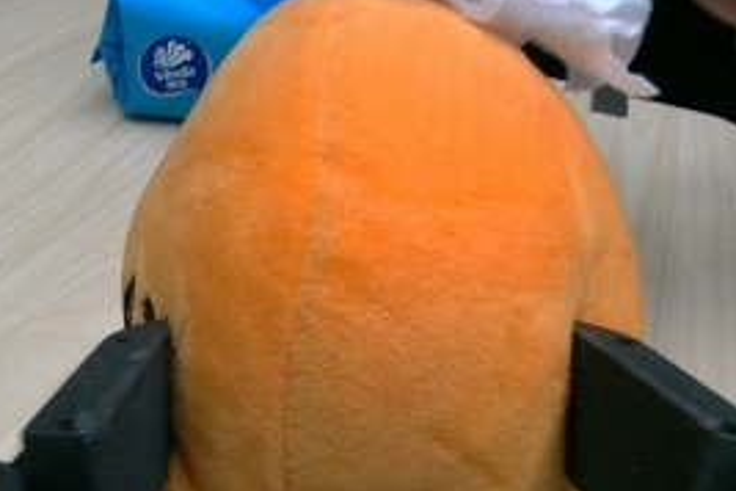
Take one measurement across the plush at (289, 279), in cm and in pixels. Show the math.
Real size ≈ 7.1 cm
Endpoints: (134, 222), (565, 382)
Size in the image = √((565 − 134)² + (382 − 222)²) = 460 px
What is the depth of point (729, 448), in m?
0.06
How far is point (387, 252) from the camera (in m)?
0.08
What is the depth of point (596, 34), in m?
0.12
